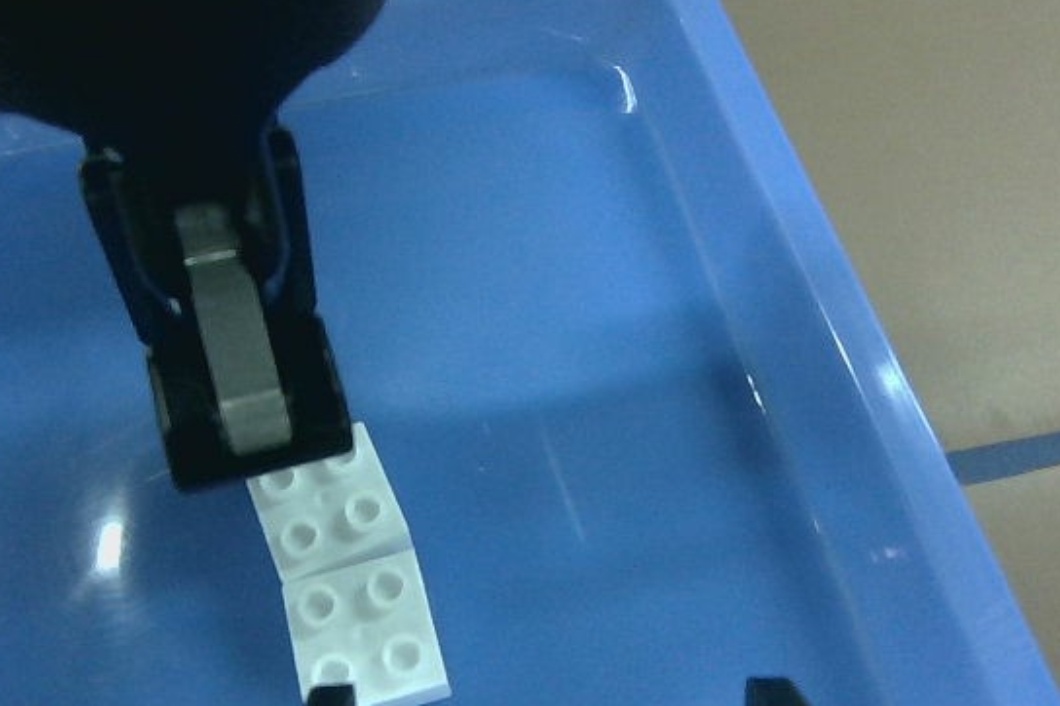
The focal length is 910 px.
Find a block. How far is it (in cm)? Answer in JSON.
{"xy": [357, 619], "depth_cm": 20.7}
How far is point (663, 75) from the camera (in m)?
0.290
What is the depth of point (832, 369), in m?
0.229
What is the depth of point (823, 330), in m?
0.231
